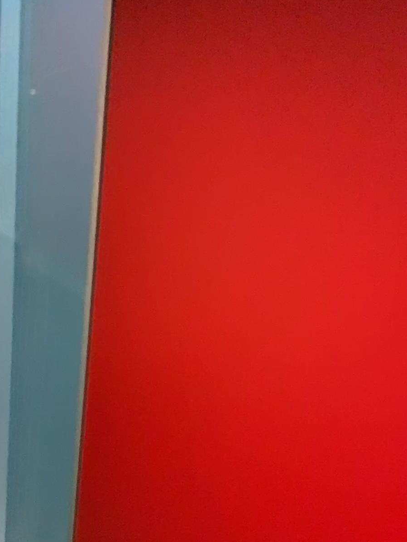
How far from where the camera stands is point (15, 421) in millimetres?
1654

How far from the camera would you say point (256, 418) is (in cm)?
86

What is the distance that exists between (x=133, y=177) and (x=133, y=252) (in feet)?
0.34

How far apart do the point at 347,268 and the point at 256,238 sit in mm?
132

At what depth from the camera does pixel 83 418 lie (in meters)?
1.17

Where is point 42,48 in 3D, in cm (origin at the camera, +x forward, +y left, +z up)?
(138, 30, 41)

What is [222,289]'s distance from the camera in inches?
34.6

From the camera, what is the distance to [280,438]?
0.83 metres

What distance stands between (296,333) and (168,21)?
0.41 meters

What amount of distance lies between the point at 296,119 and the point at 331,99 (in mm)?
47

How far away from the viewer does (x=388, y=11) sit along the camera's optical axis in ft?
2.18

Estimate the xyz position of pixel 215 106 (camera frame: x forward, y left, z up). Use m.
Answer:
(0.85, -0.01, 0.19)

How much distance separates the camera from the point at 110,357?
1.09 meters

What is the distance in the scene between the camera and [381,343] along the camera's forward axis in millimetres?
704

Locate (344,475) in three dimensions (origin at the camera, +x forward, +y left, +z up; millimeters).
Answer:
(757, -148, -215)

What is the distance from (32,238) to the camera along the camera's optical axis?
150 centimetres
